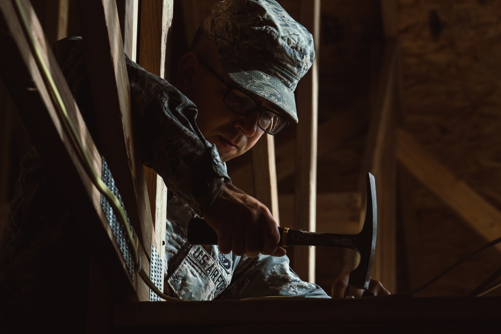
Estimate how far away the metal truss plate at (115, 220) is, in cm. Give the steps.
Endpoints: (102, 159), (134, 281)
True size ≈ 16.9 cm
Apparent size = √((134 - 102)² + (281 - 159)²) = 126 px
Focal length ≈ 1240 px
Depth = focal length × true size / apparent size = 1240 × 16.9 / 126 = 166.3 cm
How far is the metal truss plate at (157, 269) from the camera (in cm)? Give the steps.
Endpoints: (153, 245), (152, 301)
True size ≈ 8.3 cm
Apparent size = √((153 - 152)² + (301 - 245)²) = 56 px
Depth = focal length × true size / apparent size = 1240 × 8.3 / 56 = 183.8 cm
